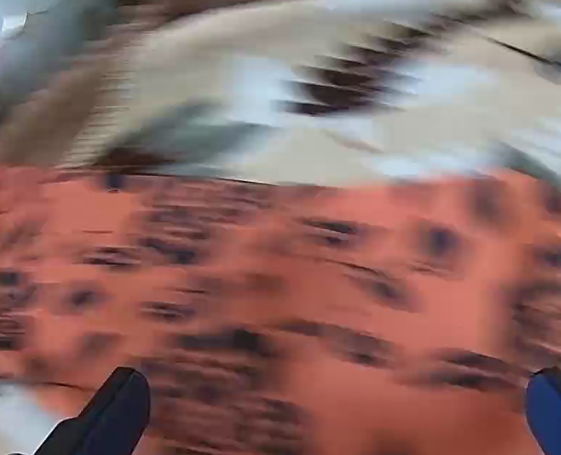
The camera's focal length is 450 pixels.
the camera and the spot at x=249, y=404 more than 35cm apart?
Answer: No
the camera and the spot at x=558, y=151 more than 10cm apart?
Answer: Yes
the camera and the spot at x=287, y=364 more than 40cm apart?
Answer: No
